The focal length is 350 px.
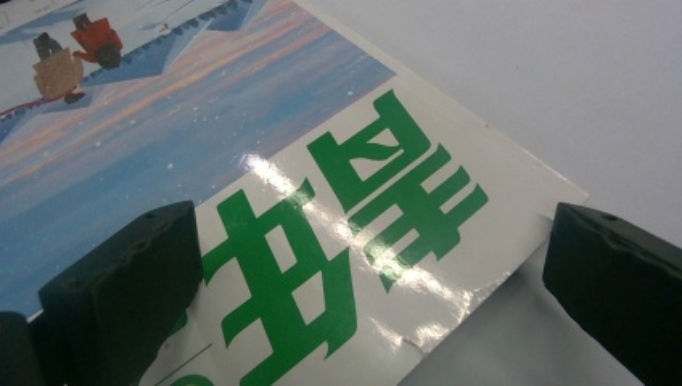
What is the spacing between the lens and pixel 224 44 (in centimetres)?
14.4

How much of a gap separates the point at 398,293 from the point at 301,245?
0.028 metres

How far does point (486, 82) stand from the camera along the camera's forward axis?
0.470 feet

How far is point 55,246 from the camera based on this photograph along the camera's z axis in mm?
102

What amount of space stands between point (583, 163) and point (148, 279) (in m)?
0.134

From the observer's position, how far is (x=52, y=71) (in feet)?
0.476

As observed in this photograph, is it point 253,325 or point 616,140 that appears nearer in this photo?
point 253,325

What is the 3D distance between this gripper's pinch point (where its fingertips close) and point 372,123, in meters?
0.030

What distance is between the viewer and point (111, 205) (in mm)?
108

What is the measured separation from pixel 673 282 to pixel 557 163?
0.073 metres

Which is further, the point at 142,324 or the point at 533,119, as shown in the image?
the point at 533,119

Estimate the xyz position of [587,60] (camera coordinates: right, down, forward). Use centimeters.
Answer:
(10.3, -5.5, 14.4)

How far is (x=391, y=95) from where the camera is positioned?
0.399 ft

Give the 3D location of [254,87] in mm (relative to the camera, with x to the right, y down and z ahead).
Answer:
(-32, -39, 129)

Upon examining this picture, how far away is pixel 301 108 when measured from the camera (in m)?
0.122

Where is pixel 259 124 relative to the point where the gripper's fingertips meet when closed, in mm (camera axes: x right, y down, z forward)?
(-36, -30, 7)

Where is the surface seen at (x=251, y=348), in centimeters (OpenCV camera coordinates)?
(-2.1, 3.6, 8.2)

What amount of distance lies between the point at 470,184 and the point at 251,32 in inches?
4.29

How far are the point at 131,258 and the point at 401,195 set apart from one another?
0.221ft

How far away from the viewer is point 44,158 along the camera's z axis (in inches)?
4.76

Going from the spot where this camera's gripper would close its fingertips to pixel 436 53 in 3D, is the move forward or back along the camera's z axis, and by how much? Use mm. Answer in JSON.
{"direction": "forward", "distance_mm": 42}

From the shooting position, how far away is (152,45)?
14.7 cm

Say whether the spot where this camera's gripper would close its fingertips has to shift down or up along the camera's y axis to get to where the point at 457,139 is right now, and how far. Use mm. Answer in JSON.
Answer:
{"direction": "up", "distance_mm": 23}

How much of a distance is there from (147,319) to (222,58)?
0.353ft

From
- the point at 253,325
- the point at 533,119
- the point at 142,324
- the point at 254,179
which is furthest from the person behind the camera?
the point at 533,119

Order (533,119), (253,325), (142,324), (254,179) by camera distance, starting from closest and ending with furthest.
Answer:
(142,324)
(253,325)
(254,179)
(533,119)

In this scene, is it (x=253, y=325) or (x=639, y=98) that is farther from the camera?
(x=639, y=98)
